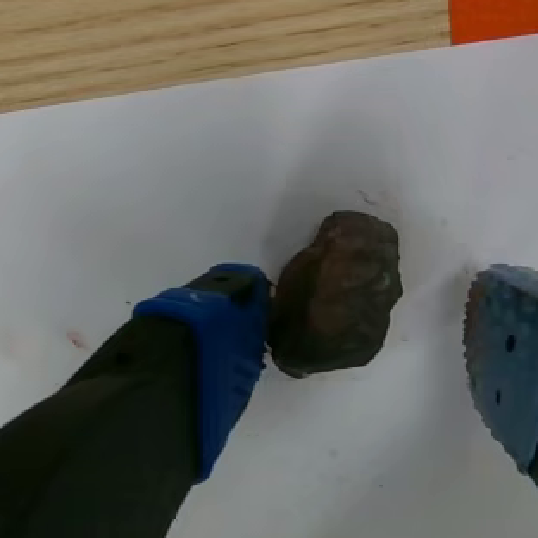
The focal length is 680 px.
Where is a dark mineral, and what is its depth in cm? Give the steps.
Position in the image: (338, 288)
Opposite edges: (282, 276), (388, 317)
Size in pixels = √((388 - 282)² + (317 - 276)²) = 114 px
True size ≈ 1.9 cm
Depth = focal length · true size / size in pixels = 680 · 1.9 / 114 = 11.3 cm
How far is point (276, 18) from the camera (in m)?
0.10
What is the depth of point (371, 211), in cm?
11.7
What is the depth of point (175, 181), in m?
0.12
